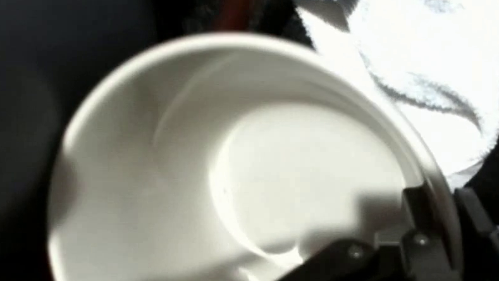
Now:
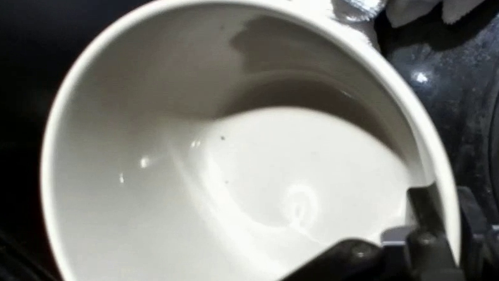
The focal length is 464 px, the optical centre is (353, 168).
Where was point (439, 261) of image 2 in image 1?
on the gripper
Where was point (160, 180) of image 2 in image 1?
out of view
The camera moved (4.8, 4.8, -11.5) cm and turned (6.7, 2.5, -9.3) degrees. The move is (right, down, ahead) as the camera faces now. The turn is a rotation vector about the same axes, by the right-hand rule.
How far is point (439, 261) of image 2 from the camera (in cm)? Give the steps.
In image 1: it moves with the camera, so can't triangulate
Estimated depth ≈ 11.7 cm
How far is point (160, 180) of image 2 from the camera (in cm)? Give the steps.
In image 1: out of view, so can't triangulate
Estimated depth ≈ 22.0 cm
